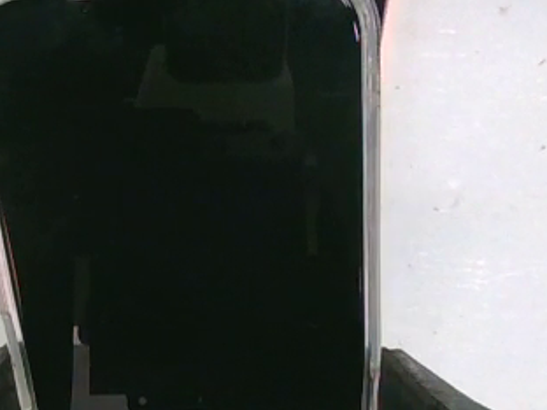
farthest of the point at x=151, y=83 and the point at x=528, y=330 ... the point at x=528, y=330
depth of the point at x=160, y=102 ... 13cm
the point at x=335, y=307 camera range ... 14cm
spatial distance the point at x=39, y=337 to the point at x=160, y=102 ... 5cm
the point at x=151, y=279 observed depth ... 13cm
camera-to-point at x=39, y=337 distance ... 13cm
the point at x=151, y=83 to the point at x=151, y=279 dist ... 4cm
